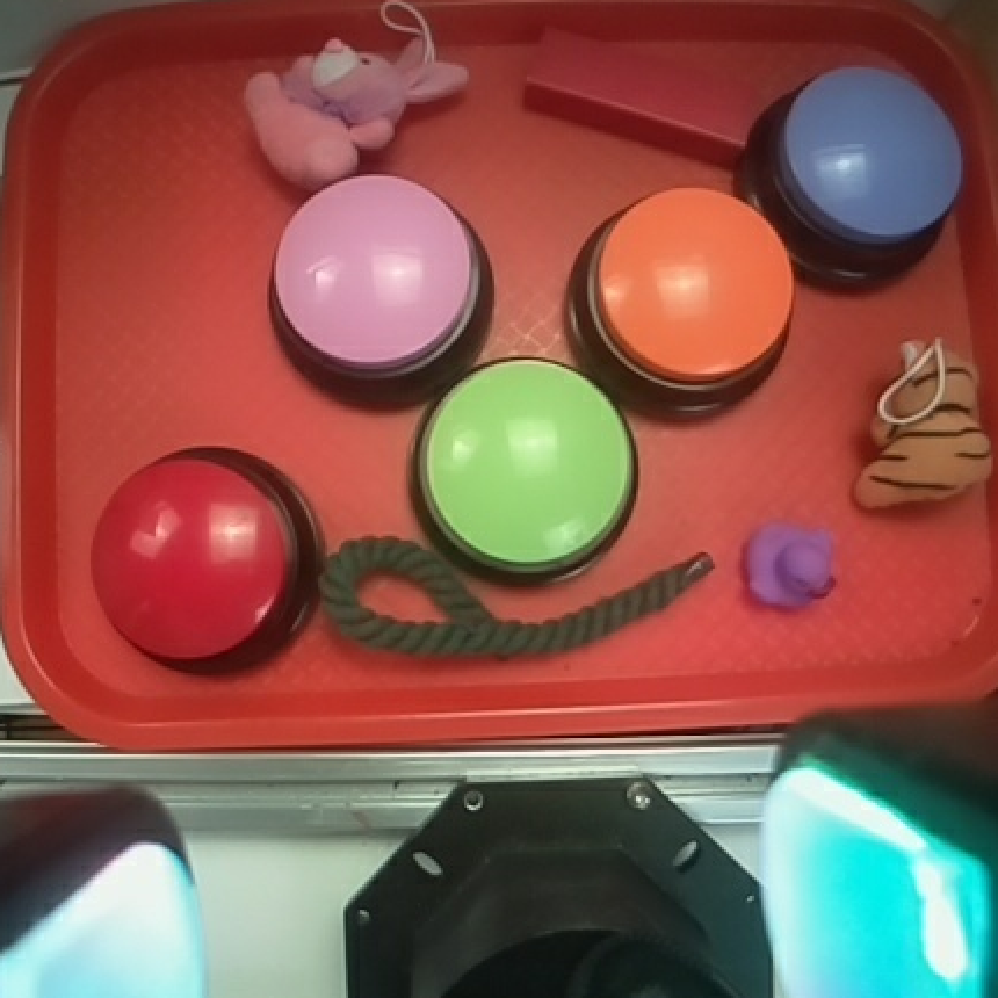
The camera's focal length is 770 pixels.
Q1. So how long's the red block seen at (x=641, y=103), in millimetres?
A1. About 89 millimetres, I think.

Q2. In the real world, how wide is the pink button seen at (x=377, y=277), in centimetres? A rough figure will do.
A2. Just about 7 centimetres.

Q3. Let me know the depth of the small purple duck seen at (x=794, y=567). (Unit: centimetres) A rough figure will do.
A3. 29 centimetres from the camera.

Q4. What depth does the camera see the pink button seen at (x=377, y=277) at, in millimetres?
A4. Maybe 267 millimetres.

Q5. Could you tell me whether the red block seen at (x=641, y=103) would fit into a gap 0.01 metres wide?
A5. No

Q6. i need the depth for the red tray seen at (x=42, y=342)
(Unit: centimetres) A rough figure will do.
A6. About 29 centimetres from the camera.

